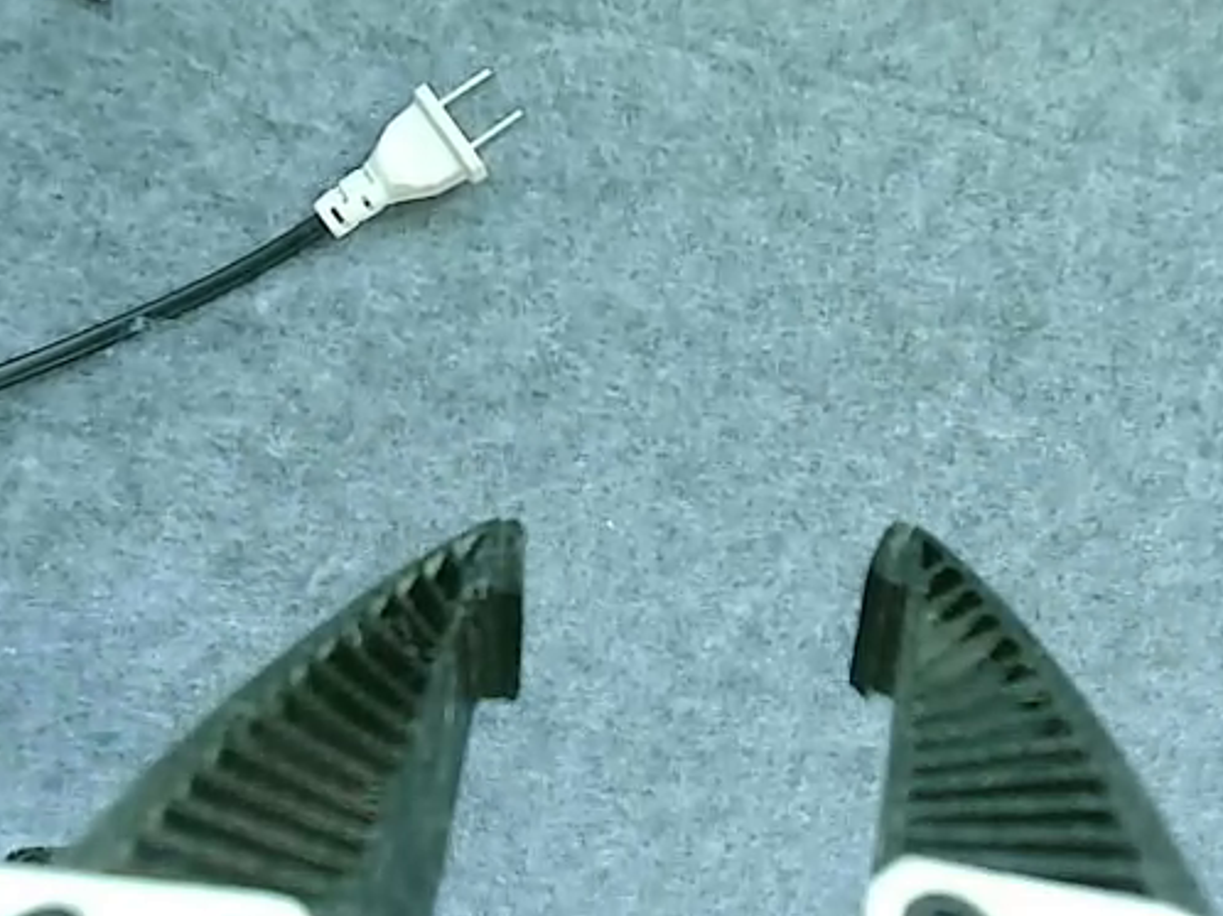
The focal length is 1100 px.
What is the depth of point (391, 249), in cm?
26.2
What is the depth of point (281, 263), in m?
0.256
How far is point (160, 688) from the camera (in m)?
0.249
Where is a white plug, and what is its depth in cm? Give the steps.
Position in the image: (423, 155)
Endpoints: (399, 113), (432, 195)
Size in pixels = √((432 - 399)² + (195 - 113)²) = 88 px
Physical size ≈ 2.0 cm
Depth = focal length · physical size / size in pixels = 1100 · 2.0 / 88 = 25.0 cm
